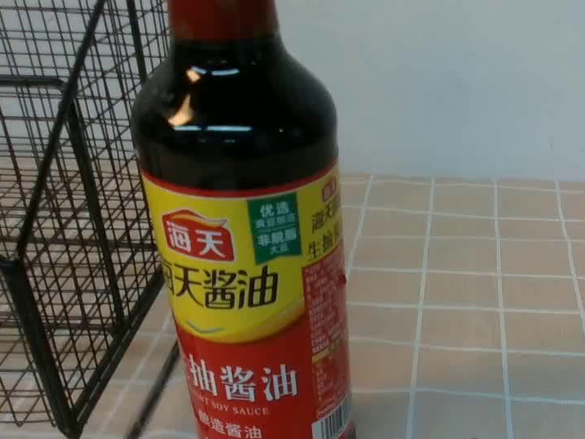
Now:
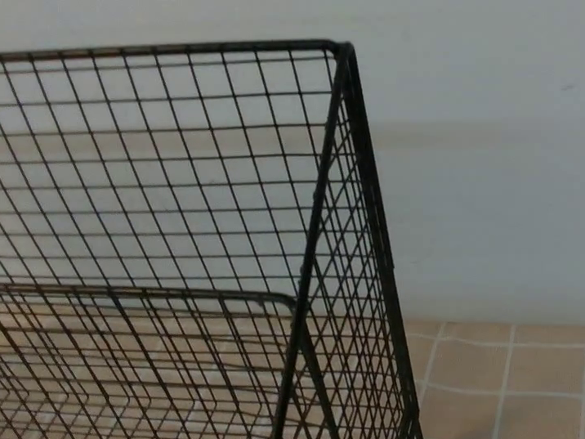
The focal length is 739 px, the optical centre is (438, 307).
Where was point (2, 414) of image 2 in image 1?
out of view
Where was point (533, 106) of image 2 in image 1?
out of view
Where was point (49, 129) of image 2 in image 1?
out of view
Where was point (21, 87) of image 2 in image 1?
out of view
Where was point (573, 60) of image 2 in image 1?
out of view
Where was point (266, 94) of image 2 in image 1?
out of view
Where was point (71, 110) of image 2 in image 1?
out of view
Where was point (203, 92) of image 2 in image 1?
out of view
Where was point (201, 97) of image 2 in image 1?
out of view
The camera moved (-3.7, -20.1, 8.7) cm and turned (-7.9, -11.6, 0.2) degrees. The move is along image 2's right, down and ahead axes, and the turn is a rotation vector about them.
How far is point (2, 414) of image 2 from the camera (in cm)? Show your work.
In image 1: out of view, so can't triangulate
Depth ≈ 47.5 cm
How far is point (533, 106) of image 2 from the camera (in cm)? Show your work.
In image 1: out of view, so can't triangulate
Depth ≈ 38.7 cm
